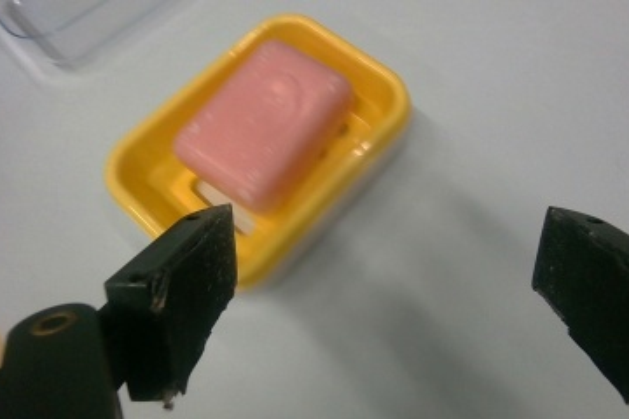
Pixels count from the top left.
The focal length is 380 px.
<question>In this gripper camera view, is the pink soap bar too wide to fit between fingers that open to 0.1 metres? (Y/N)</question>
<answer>N</answer>
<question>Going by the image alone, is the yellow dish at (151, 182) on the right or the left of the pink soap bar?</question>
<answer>left</answer>
